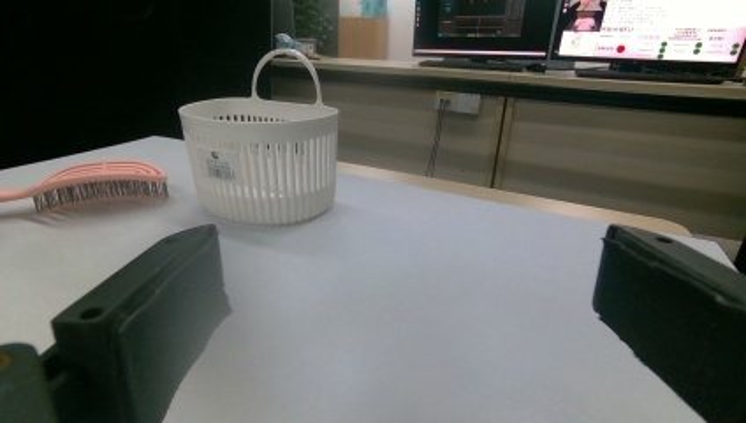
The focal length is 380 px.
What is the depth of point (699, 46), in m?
1.361
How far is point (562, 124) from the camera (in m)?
1.381
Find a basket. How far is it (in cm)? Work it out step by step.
Pixel: (259, 141)
Opposite edges: (190, 157), (336, 124)
Apparent span = √((336 - 190)² + (157 - 124)²) = 150 px
True span ≈ 14.1 cm
Distance from the camera = focal length · true span / apparent span = 380 · 14.1 / 150 = 35.7 cm
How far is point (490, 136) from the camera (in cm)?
149.2
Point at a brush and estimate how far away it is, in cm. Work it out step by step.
Pixel: (97, 180)
Opposite edges: (81, 165), (84, 200)
Apparent span = √((84 - 81)² + (200 - 165)²) = 35 px
True span ≈ 3.8 cm
Distance from the camera = focal length · true span / apparent span = 380 · 3.8 / 35 = 41.3 cm
